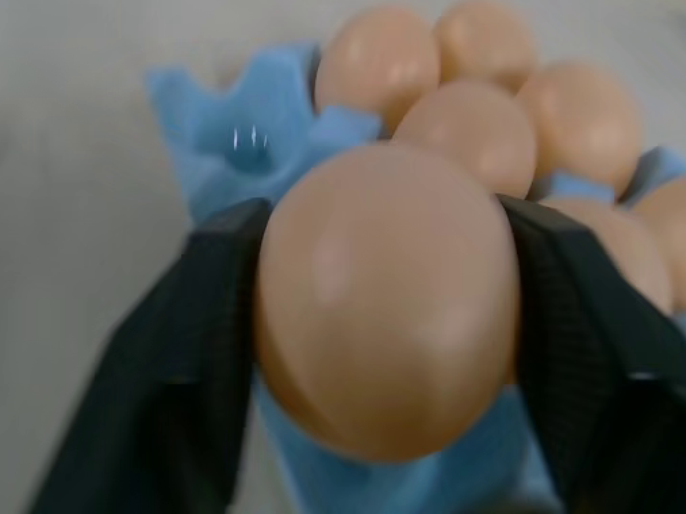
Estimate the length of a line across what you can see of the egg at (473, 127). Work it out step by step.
True size ≈ 3.5 cm
Opposite edges: (421, 100), (535, 160)
Apparent size = sqrt((535 - 421)^2 + (160 - 100)^2) = 129 px
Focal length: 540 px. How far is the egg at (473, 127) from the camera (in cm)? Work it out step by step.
Distance from the camera = focal length * true size / apparent size = 540 * 3.5 / 129 = 14.7 cm
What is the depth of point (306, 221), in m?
0.08
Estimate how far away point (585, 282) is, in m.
0.07
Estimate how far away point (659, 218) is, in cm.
14.1
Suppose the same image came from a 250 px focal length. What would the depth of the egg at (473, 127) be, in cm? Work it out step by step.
Distance from the camera = focal length * true size / apparent size = 250 * 3.5 / 129 = 6.8 cm
